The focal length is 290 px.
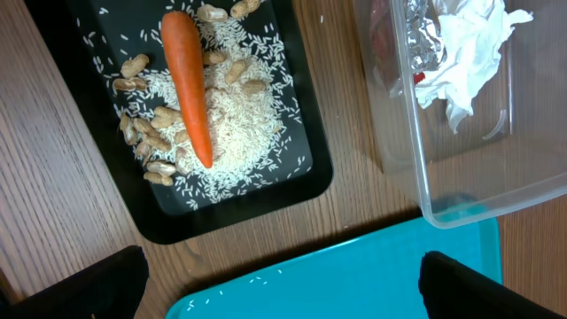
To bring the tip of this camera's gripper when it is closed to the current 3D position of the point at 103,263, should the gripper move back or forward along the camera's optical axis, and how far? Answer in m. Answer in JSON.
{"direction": "back", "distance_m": 0.018}

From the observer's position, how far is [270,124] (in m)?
0.286

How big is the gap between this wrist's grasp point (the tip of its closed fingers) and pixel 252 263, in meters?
0.254

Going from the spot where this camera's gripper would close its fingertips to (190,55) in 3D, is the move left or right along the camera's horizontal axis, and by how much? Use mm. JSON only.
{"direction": "left", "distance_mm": 76}

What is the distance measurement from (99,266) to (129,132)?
0.220m

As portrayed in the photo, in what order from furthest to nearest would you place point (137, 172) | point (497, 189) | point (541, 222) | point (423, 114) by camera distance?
point (541, 222) → point (497, 189) → point (423, 114) → point (137, 172)

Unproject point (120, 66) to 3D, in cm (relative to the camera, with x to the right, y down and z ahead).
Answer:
(-14.6, -8.4, 25.5)

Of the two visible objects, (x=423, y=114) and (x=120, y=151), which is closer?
(x=120, y=151)

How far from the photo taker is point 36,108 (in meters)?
0.259

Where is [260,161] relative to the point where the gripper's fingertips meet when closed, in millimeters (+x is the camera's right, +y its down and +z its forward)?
(-23, -32, 201)

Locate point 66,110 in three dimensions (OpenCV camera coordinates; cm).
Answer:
(-20.1, -4.6, 26.2)

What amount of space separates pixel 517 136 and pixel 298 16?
0.939 feet

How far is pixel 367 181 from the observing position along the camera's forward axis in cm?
32.4

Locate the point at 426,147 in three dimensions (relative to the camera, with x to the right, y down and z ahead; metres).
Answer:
(0.160, -0.015, 0.323)

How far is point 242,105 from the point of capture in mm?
272

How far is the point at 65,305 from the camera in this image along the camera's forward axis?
61 millimetres

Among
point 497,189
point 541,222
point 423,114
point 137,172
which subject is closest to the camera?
point 137,172

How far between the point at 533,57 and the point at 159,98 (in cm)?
38.0

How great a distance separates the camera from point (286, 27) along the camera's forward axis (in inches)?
10.23

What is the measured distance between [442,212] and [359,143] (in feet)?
0.353

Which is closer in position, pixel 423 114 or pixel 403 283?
pixel 423 114

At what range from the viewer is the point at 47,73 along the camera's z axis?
0.829 ft

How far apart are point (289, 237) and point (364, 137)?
13.9 cm

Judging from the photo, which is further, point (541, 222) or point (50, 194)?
point (541, 222)

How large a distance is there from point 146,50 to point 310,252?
0.885 ft

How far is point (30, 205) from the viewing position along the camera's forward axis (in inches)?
11.00

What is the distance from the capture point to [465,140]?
0.327 metres
